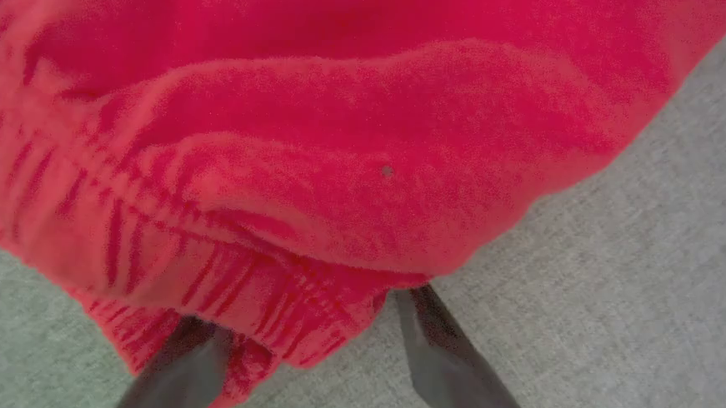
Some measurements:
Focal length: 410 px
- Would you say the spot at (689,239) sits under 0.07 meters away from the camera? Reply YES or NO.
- NO
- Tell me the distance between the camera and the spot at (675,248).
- Roughly 0.114 meters
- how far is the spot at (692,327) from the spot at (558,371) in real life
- Roughly 0.044 meters
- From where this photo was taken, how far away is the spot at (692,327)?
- Roughly 0.118 meters
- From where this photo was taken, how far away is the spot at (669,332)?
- Roughly 0.116 meters
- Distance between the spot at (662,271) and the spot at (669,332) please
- Roughly 0.018 meters
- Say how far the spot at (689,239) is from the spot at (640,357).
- Roughly 0.035 meters
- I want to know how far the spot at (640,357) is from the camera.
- Roughly 0.114 meters
